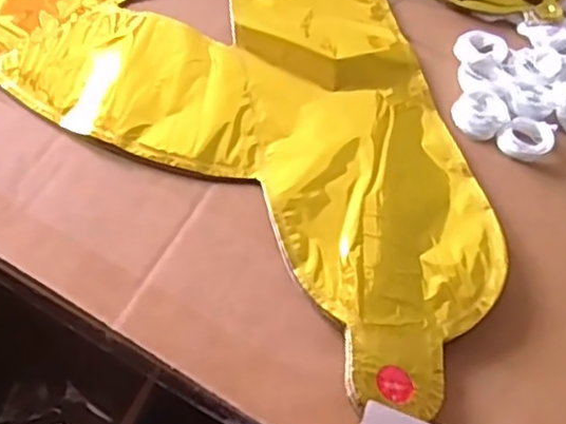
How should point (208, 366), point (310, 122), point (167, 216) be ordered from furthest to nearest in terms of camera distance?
point (310, 122)
point (167, 216)
point (208, 366)

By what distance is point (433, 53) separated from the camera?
17.55 inches

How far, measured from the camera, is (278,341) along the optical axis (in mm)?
328

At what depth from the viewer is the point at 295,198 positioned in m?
0.363

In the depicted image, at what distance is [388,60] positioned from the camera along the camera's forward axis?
0.420 m

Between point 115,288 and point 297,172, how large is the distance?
11.2 cm

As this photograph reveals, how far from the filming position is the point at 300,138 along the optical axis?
38.4cm

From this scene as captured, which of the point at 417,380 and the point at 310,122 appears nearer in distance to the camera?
the point at 417,380

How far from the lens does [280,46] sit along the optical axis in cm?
41.5

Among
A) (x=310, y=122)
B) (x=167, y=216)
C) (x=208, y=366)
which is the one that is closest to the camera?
(x=208, y=366)

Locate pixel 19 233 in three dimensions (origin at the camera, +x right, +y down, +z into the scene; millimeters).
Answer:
(-127, 11, 328)

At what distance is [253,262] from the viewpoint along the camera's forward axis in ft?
1.141

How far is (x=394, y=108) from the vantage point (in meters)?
0.406

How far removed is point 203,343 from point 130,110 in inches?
5.24

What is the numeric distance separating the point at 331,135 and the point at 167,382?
0.158 meters

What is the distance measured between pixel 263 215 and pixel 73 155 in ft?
0.339

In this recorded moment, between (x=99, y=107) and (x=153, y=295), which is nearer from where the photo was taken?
(x=153, y=295)

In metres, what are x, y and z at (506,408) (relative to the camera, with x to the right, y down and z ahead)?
(0.096, 0.086, 0.336)

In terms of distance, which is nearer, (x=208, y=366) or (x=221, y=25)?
(x=208, y=366)

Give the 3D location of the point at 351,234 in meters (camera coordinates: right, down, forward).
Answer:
(0.032, 0.011, 0.354)

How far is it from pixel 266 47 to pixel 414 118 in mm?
94

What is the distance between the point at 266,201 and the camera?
0.362 meters

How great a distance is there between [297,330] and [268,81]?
0.147 m
